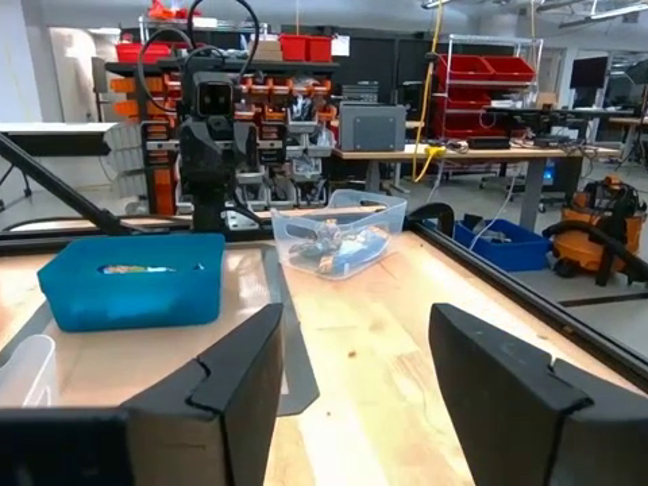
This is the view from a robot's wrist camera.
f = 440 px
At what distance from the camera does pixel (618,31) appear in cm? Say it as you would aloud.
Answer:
Four hundred seventy-eight centimetres
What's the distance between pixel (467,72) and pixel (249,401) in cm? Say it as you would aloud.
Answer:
Four hundred seventy-three centimetres
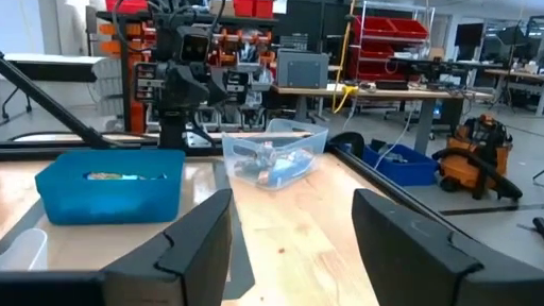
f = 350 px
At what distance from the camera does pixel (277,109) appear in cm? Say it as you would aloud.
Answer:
Two hundred sixty-nine centimetres
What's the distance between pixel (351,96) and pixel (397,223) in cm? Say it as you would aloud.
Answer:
Two hundred fifty-one centimetres
